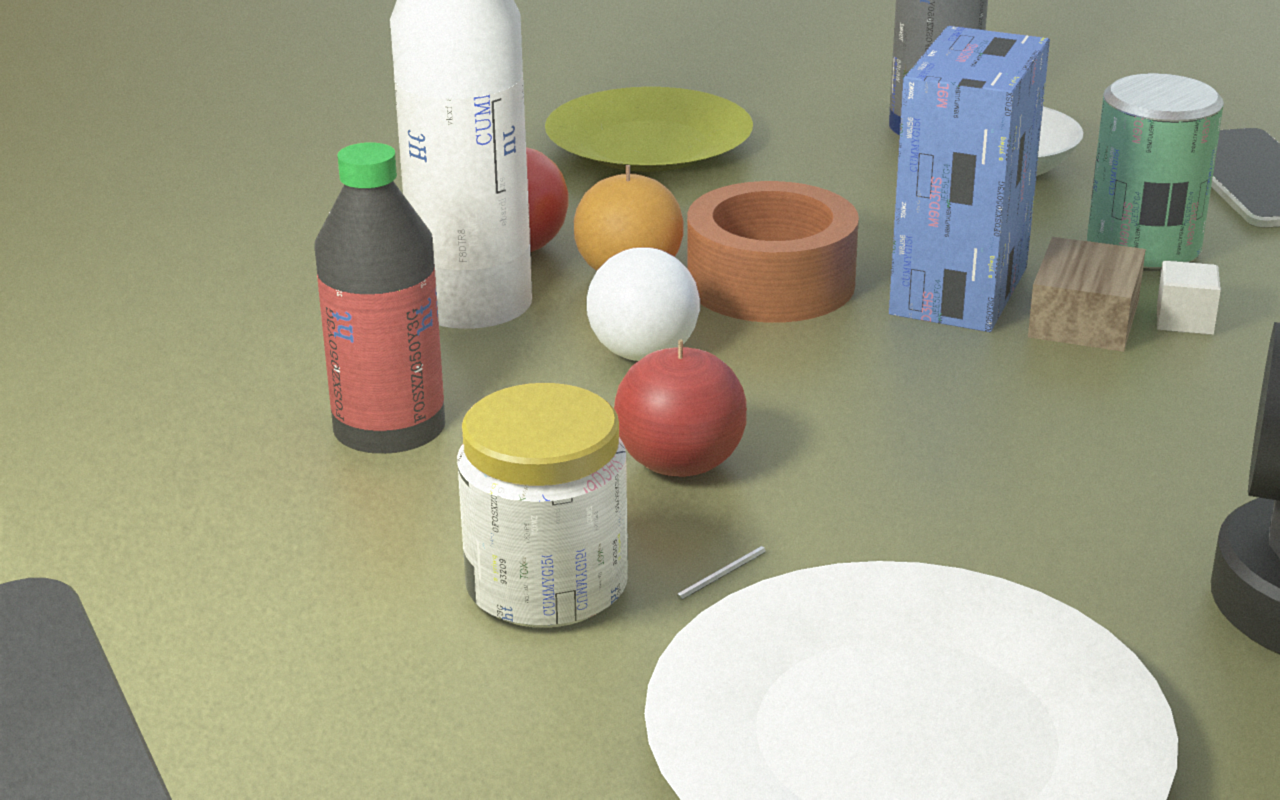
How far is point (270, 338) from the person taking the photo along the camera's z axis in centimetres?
118.9

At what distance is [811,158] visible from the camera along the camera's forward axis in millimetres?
1425

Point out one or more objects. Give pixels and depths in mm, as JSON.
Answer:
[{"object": "phone", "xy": [1249, 175], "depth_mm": 1371}, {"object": "plate", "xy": [649, 127], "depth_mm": 1469}]

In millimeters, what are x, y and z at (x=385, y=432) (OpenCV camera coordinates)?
(-139, 18, 1064)

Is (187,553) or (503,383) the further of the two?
(503,383)

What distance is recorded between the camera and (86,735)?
2.787ft

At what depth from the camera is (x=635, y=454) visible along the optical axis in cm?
103.0

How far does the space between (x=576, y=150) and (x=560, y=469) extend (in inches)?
21.92

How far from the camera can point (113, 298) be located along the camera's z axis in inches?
48.73

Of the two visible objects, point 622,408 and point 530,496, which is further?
point 622,408

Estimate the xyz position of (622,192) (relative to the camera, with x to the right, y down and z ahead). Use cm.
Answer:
(-1.1, -13.0, 121.9)

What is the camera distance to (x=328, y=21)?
169.8 centimetres

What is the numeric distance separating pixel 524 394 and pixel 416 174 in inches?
10.68

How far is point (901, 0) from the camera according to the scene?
1.416 m

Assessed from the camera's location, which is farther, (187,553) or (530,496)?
(187,553)

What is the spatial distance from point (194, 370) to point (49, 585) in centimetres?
23.5

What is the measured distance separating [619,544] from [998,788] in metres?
0.215

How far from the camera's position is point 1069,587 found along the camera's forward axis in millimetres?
956
